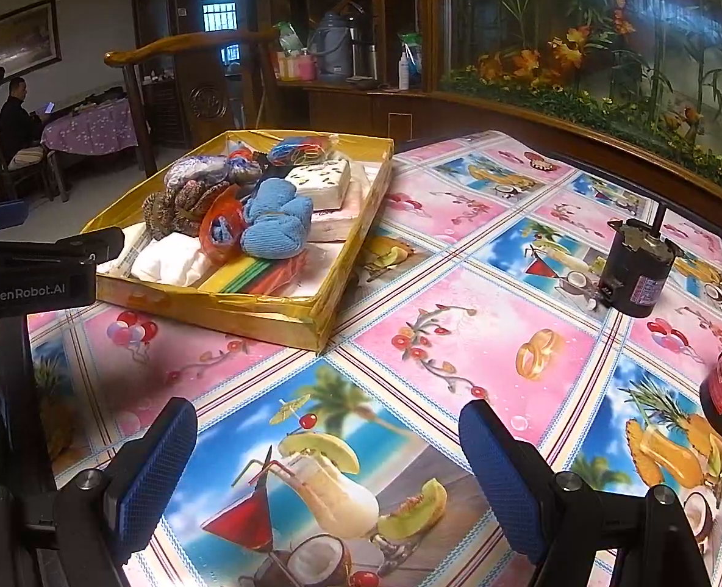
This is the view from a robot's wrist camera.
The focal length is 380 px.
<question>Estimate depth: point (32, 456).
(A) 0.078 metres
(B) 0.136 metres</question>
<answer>B</answer>
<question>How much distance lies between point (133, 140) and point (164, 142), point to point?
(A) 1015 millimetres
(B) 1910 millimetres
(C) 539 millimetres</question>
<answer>C</answer>
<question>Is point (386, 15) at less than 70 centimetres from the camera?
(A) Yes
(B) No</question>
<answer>B</answer>
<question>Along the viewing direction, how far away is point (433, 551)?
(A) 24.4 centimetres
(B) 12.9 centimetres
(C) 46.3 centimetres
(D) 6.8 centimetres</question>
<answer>B</answer>
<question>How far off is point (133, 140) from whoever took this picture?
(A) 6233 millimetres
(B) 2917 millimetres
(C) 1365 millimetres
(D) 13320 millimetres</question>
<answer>B</answer>
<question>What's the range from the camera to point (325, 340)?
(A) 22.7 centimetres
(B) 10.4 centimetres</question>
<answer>A</answer>
